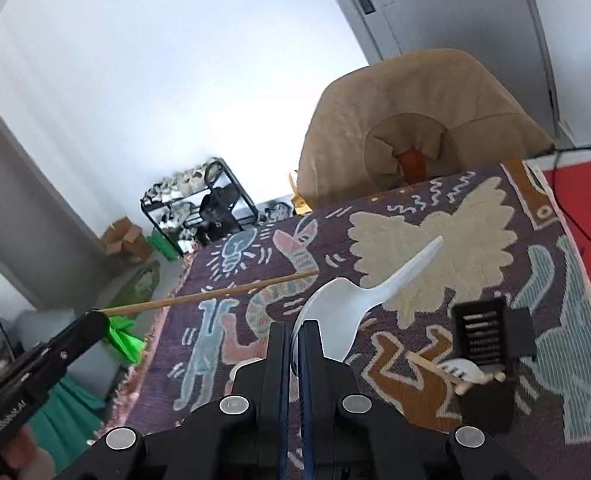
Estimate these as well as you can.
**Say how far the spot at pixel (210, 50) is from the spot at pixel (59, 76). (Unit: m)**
roughly 1.17 m

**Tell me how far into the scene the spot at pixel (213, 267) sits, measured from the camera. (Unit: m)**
roughly 0.73 m

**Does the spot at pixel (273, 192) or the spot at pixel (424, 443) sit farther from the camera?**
the spot at pixel (273, 192)

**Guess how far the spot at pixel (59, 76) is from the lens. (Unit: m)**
roughly 1.89 m

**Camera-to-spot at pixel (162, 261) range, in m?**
roughly 2.60 m

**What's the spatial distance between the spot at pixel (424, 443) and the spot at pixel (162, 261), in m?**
roughly 2.74 m

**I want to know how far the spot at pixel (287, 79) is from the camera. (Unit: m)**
roughly 1.72 m

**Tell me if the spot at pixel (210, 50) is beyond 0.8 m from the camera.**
yes

